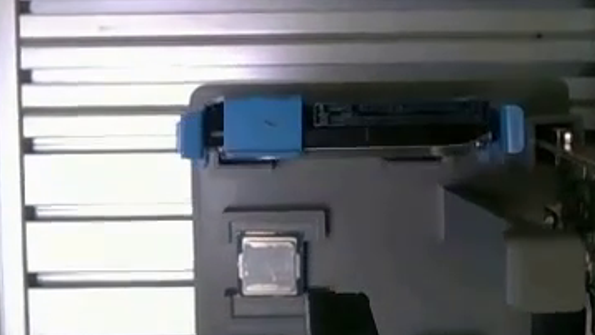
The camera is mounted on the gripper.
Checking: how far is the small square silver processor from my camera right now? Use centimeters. around 36.2 centimeters
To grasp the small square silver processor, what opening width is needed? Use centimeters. around 3.4 centimeters
